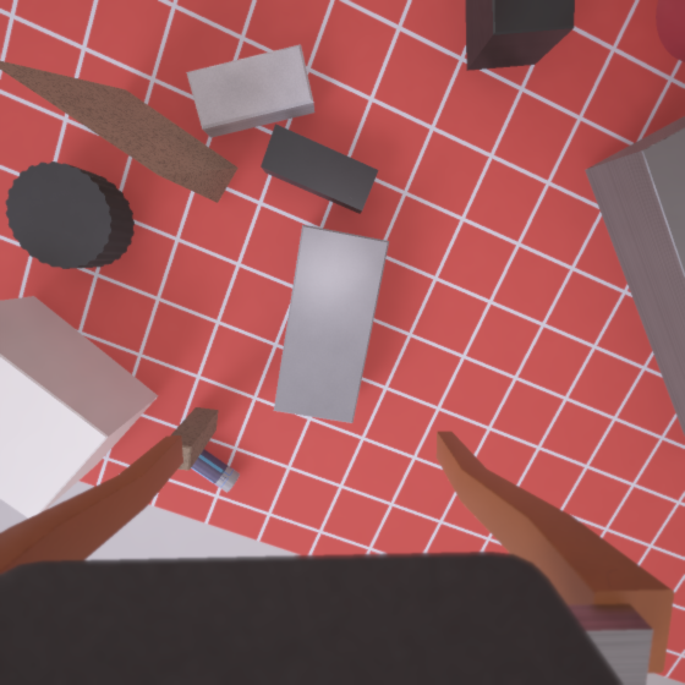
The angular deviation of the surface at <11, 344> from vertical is 0°.
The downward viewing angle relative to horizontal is 78°.
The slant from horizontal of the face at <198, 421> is 90°.
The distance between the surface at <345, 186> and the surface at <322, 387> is 11 cm.
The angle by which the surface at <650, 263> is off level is 90°.
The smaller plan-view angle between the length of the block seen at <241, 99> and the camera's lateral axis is 13°.
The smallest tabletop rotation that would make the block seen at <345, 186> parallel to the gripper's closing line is 23°.
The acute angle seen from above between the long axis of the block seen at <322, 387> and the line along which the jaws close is 79°.
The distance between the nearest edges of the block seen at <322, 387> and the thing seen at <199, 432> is 4 cm.
